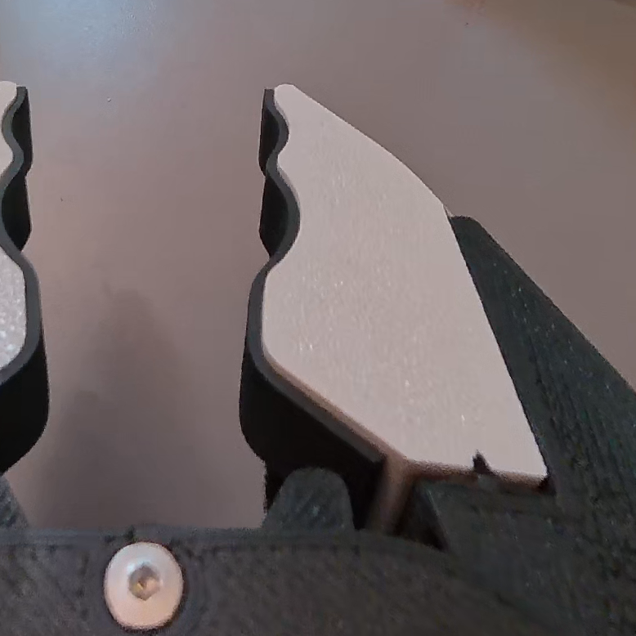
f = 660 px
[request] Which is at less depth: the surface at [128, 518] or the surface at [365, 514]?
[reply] That's the surface at [365, 514].
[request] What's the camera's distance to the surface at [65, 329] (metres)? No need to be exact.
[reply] Around 0.17 metres.
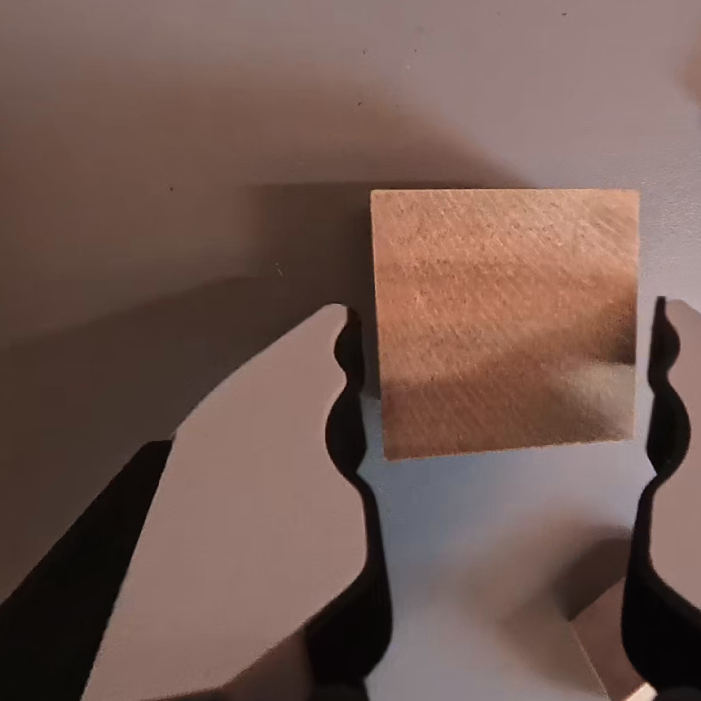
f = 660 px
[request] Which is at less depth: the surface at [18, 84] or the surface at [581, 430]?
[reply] That's the surface at [581, 430].
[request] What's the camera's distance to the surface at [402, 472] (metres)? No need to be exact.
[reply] Around 0.18 metres.
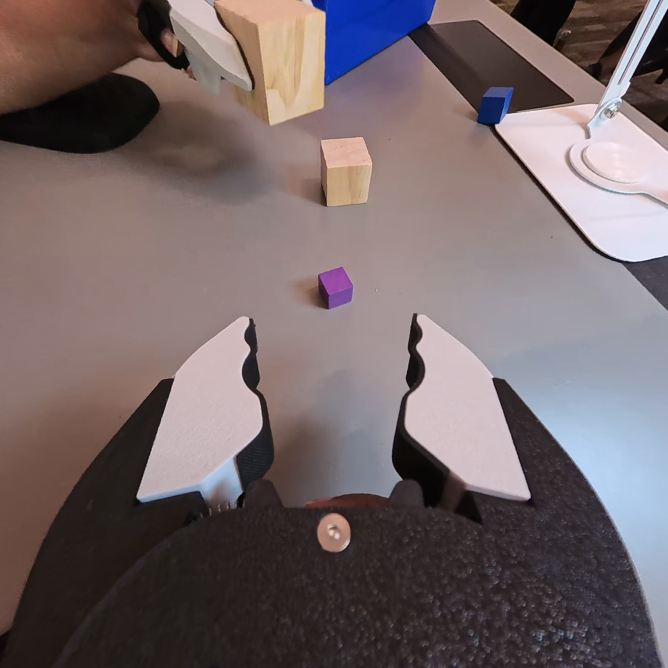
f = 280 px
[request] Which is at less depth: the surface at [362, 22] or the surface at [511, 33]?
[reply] That's the surface at [362, 22].
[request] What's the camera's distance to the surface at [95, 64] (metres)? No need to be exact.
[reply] Around 0.27 metres.
